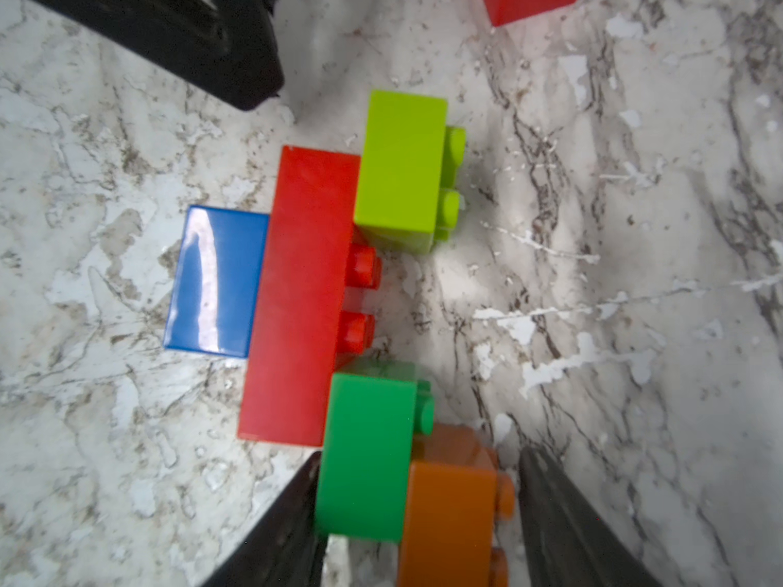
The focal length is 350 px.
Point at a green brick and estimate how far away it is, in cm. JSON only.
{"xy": [380, 408], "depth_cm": 7.6}
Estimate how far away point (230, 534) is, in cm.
10.2
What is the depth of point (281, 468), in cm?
10.4
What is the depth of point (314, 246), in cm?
8.4
